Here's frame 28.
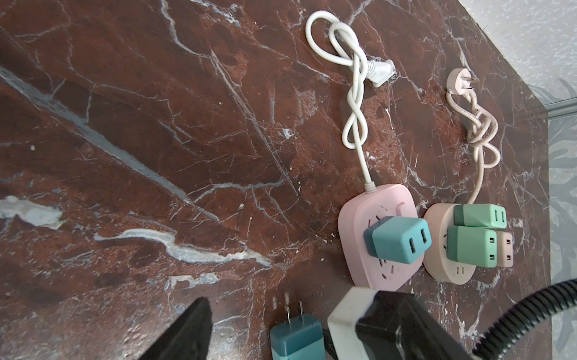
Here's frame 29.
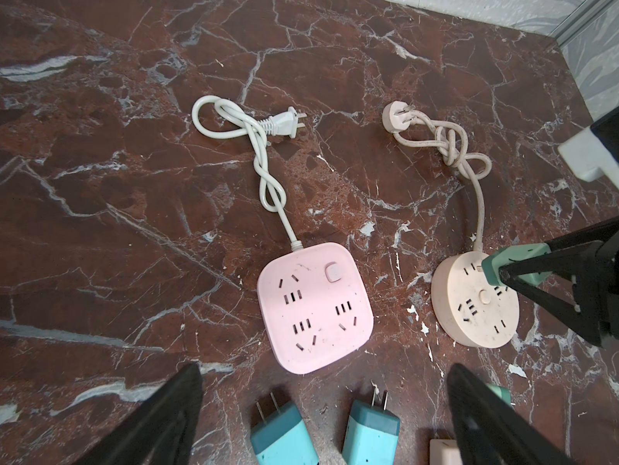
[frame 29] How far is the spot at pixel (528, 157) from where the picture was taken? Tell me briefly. Approximately 414 millimetres.
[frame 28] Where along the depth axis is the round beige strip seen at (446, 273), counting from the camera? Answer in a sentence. I'd estimate 297 millimetres.
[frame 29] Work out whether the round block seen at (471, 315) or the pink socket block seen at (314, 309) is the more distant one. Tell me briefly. Looks like the round block.
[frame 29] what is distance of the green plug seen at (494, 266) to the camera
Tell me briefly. Estimated at 242 millimetres.
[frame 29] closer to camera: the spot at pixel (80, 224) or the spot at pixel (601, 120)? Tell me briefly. The spot at pixel (601, 120), I think.
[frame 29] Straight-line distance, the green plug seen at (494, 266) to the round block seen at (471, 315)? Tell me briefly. Roughly 63 millimetres.
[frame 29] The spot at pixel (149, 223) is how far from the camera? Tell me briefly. 257 millimetres, roughly.
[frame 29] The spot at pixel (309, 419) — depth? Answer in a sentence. It's roughly 240 millimetres from the lens.
